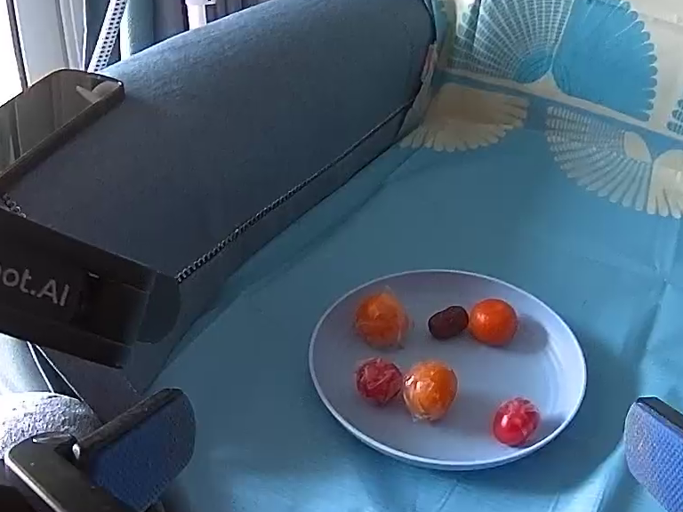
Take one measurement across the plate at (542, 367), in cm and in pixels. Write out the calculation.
Actual span: about 19.3 cm
Opposite edges: (310, 370), (585, 370)
Apparent span = 585 - 310 = 275 px
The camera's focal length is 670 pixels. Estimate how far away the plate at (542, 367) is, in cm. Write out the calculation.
Distance from the camera = focal length * actual span / apparent span = 670 * 19.3 / 275 = 47.0 cm
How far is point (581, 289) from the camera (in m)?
0.569
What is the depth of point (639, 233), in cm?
63.9
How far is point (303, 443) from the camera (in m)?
0.414
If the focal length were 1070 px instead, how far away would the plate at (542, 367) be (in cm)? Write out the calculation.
Distance from the camera = focal length * actual span / apparent span = 1070 * 19.3 / 275 = 75.1 cm
